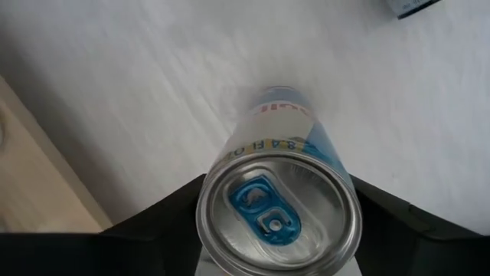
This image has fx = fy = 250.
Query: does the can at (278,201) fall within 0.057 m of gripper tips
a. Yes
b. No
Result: a
